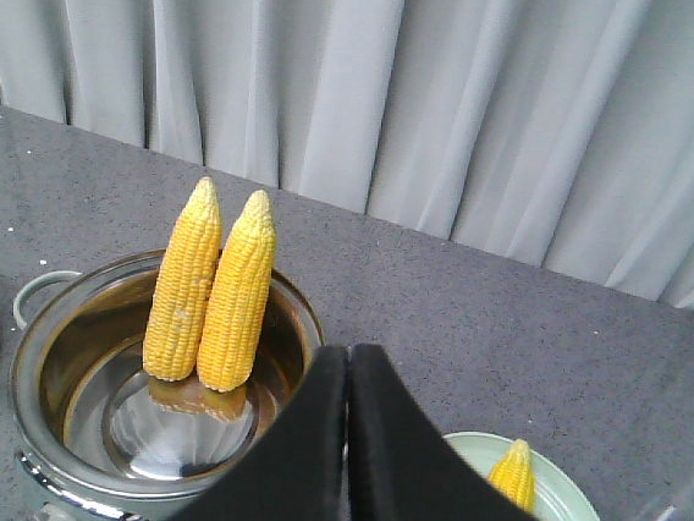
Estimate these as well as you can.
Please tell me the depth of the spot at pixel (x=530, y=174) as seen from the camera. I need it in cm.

approximately 73 centimeters

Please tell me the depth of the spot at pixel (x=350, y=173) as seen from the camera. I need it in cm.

approximately 79 centimeters

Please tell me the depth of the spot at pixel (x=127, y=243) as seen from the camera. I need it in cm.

approximately 73 centimeters

